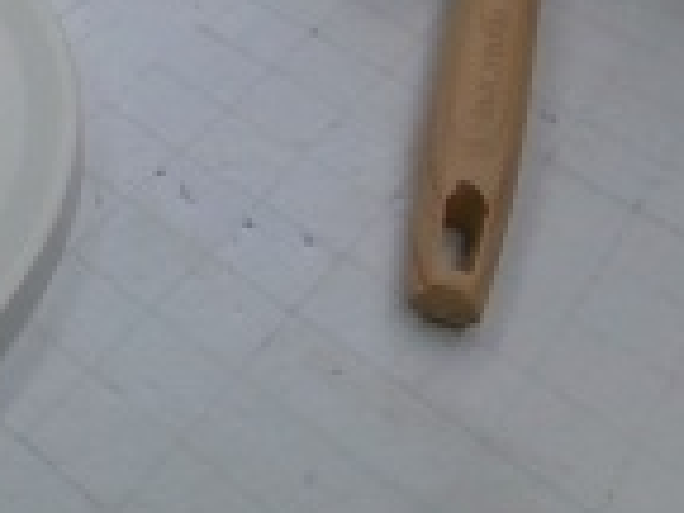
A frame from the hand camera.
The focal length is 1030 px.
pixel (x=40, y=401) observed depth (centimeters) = 20.0
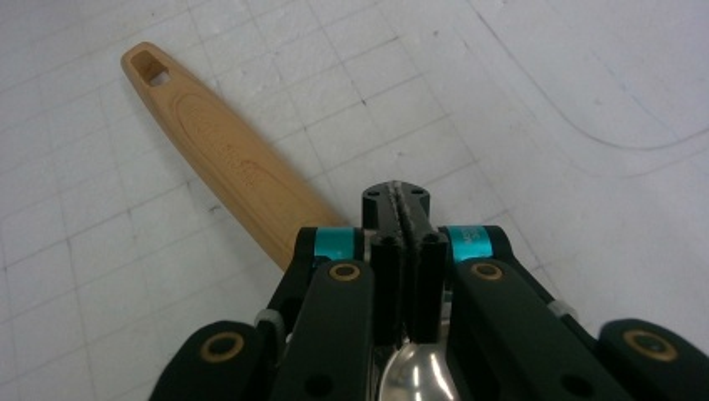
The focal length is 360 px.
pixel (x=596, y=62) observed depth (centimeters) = 12.6
